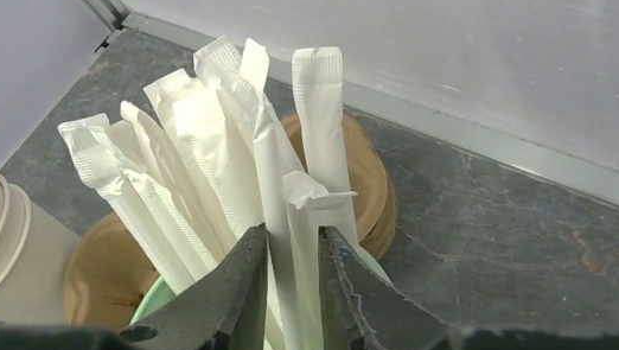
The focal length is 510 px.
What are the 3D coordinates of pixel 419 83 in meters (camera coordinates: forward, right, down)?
(0.374, 0.079, -0.066)

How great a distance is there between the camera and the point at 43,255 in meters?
0.321

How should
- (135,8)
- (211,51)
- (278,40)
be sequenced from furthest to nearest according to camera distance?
(135,8) → (278,40) → (211,51)

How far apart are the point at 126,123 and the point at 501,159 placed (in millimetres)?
266

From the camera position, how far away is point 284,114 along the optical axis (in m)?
0.435

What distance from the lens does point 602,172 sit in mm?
317

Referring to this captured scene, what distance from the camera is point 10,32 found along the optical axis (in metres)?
0.580

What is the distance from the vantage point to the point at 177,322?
78 millimetres

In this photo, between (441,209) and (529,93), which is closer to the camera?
(529,93)

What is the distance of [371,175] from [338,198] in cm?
14.5

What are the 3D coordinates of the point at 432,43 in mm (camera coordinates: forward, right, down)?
(330, 78, -84)

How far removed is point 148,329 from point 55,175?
1.606 feet

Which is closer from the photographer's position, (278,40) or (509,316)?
(509,316)

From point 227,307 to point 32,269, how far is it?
0.924ft

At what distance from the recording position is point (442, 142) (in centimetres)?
36.3

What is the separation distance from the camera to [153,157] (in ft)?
0.495

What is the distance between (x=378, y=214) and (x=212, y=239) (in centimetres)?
13.0

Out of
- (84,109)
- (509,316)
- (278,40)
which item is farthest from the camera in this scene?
(84,109)

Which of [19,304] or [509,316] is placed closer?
[509,316]

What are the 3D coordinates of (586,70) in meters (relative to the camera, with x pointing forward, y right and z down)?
(0.272, 0.146, -0.055)

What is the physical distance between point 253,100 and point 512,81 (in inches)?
8.79

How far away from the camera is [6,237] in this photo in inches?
11.65

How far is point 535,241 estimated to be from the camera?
30.4cm
